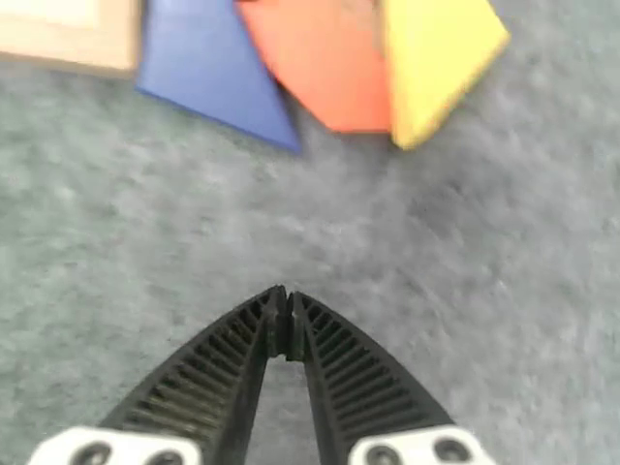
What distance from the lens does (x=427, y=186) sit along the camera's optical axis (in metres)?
0.150

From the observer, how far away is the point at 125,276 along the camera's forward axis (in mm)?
124

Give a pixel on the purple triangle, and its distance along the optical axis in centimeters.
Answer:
(212, 74), 11.8 centimeters

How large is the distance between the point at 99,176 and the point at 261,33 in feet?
0.199

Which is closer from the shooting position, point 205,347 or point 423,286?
point 205,347

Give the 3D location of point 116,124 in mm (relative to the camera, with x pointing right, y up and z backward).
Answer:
(-53, 29, -124)

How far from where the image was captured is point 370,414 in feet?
0.270

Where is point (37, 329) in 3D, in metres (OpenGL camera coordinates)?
(-0.072, -0.027, -0.118)

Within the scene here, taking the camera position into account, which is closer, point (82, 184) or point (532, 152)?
point (82, 184)

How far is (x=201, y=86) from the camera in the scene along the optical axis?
4.64 inches

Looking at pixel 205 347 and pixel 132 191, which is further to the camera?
pixel 132 191

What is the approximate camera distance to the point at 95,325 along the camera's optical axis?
12.2 centimetres

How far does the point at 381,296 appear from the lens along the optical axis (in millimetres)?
145

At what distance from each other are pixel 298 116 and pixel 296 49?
0.019 m

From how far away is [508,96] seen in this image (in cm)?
15.9

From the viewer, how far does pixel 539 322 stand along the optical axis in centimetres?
16.2

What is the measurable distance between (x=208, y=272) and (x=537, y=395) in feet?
0.418

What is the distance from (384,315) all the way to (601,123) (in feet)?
0.376
